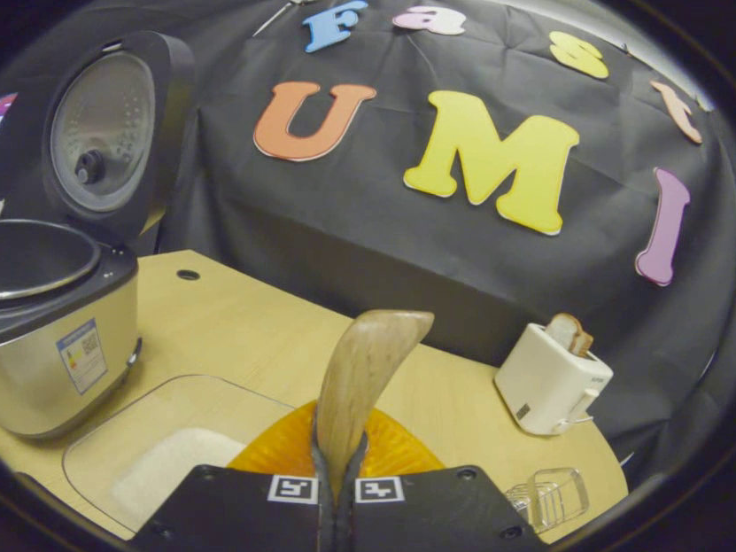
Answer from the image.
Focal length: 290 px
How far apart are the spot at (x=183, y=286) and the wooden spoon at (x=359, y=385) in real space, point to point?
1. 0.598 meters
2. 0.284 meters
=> 1. 0.598 meters
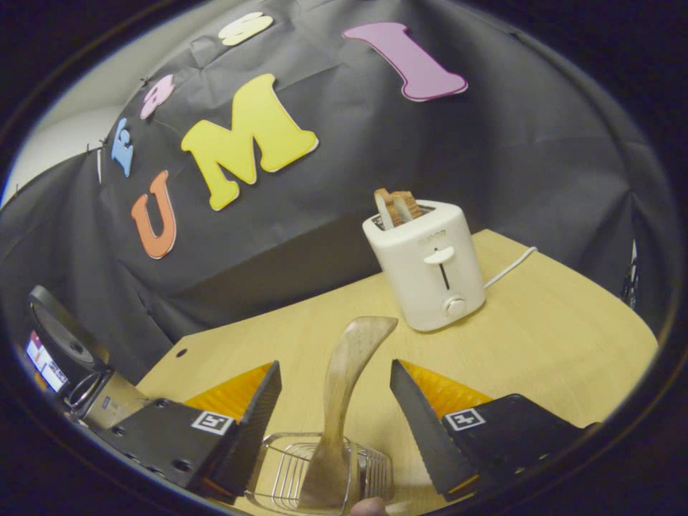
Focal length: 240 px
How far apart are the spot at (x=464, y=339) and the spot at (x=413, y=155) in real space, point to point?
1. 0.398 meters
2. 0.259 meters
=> 1. 0.398 meters
